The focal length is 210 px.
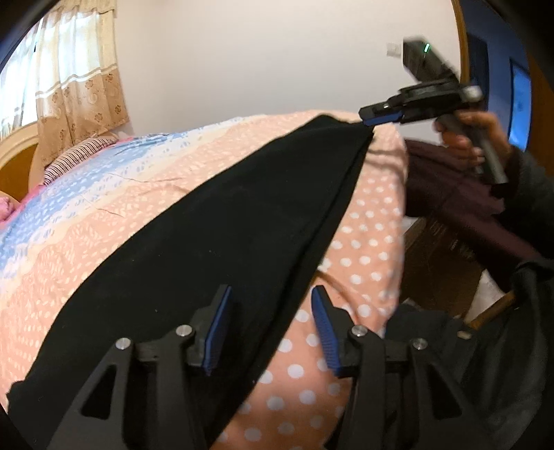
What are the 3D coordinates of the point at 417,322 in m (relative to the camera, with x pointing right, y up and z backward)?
(0.173, -0.101, -0.191)

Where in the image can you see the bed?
[87, 215]

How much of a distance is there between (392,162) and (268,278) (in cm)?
27.2

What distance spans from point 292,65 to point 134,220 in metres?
1.337

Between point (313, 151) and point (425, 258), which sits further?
point (425, 258)

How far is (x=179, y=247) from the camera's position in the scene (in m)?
0.156

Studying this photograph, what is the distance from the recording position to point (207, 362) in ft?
0.202

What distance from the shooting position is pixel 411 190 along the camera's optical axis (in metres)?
0.355

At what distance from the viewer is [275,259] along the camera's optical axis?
0.153m

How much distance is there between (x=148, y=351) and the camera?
63 millimetres

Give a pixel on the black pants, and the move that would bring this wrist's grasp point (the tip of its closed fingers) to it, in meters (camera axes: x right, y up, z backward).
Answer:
(215,249), offset (-0.042, 0.025, -0.026)

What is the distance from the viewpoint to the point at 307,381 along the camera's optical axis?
10.7 centimetres

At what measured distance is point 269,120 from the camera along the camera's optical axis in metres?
0.527

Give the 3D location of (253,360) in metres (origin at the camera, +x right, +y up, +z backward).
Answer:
(-0.010, -0.073, -0.109)

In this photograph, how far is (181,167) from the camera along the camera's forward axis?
380 millimetres

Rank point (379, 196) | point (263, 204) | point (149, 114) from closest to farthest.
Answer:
point (263, 204), point (379, 196), point (149, 114)

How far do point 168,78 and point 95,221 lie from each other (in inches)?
77.61

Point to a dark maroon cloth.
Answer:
(457, 201)

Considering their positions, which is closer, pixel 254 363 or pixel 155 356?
pixel 155 356

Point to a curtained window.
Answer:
(62, 76)

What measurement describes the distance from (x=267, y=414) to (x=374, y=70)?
142.0 centimetres
